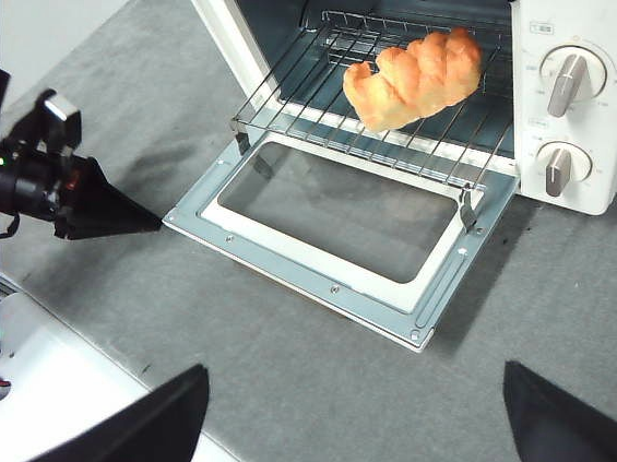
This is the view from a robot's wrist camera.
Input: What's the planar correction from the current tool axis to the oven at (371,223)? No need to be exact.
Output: Right by 2 centimetres, down by 6 centimetres.
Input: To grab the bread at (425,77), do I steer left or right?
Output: Right.
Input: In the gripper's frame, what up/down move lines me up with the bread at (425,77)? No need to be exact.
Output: Up by 7 centimetres.
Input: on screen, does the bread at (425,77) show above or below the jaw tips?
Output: Above.
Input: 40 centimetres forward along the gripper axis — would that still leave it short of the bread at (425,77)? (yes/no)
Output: No.
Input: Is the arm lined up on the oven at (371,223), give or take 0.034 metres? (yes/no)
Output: No.
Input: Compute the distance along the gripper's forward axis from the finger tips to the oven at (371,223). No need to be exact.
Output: ~34 centimetres.
